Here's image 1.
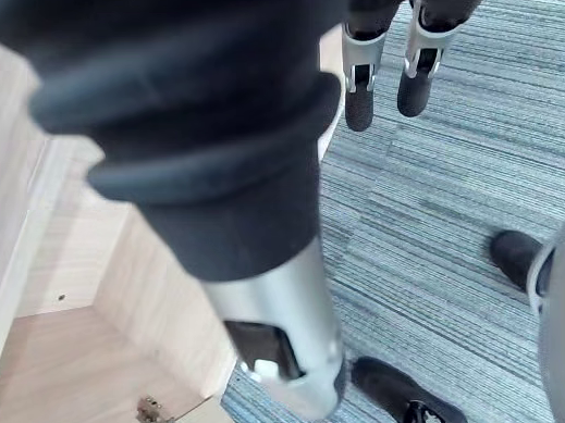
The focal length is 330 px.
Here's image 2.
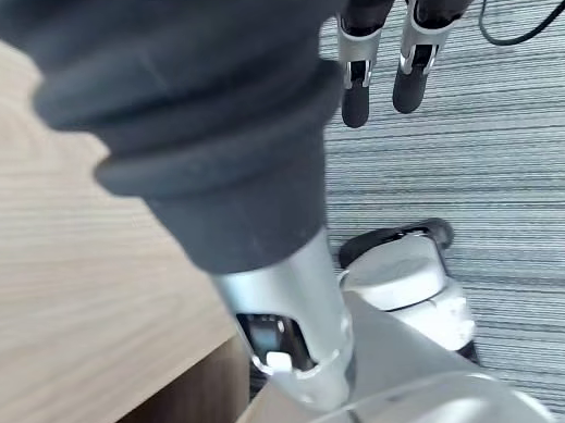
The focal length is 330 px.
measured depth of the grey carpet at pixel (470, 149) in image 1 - 53 centimetres
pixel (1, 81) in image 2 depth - 22 centimetres
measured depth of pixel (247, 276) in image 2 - 6 centimetres
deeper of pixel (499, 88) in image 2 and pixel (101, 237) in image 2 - pixel (499, 88) in image 2
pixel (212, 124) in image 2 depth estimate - 5 centimetres
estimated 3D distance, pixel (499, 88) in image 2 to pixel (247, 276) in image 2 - 60 centimetres
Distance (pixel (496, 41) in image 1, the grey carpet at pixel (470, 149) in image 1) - 19 centimetres
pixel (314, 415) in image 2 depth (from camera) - 8 centimetres
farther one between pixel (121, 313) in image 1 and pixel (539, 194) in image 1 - pixel (121, 313) in image 1
